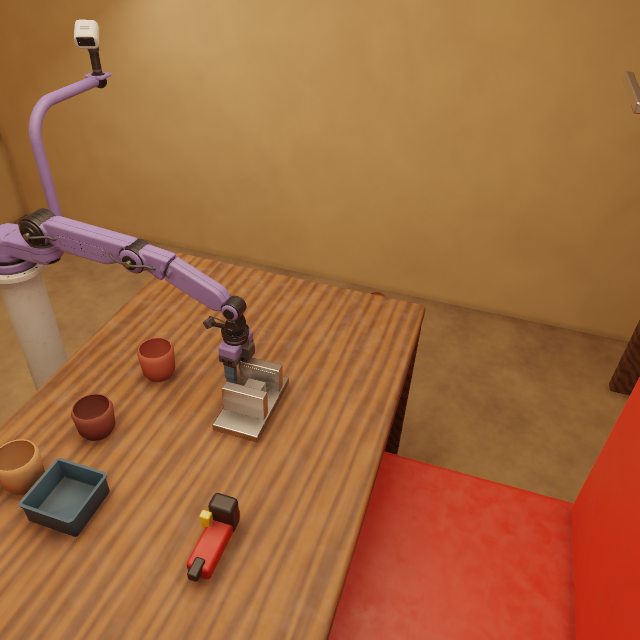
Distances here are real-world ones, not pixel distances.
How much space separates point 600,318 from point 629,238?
46.7 centimetres

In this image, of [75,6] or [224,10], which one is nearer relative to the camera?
[224,10]

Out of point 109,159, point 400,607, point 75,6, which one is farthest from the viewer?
point 109,159

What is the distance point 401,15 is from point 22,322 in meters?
1.928

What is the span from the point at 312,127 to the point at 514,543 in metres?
2.104

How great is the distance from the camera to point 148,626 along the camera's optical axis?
104.2 cm

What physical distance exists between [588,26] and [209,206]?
2.053m

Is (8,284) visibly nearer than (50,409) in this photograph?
No

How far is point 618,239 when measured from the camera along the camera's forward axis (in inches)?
106.20

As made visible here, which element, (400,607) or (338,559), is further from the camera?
(400,607)

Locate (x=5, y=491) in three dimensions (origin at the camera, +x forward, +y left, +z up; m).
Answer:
(1.251, 0.684, -0.373)

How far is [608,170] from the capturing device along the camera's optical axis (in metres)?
2.535

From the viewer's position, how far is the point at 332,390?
60.31 inches

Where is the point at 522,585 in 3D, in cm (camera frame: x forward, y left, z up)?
(142.9, -50.3, -65.9)

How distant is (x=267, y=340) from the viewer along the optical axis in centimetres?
168.3

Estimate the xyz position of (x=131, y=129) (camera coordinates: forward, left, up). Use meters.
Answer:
(3.172, 1.039, 1.050)

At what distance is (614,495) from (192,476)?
0.940 meters

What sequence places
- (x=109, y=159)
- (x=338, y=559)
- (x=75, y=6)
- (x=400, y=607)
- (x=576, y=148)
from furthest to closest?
(x=109, y=159) → (x=75, y=6) → (x=576, y=148) → (x=400, y=607) → (x=338, y=559)

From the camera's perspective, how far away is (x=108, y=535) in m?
1.179

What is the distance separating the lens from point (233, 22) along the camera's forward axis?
104.87 inches

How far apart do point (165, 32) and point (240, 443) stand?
227.3 cm

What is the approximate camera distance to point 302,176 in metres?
3.016

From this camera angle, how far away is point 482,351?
2.884 m
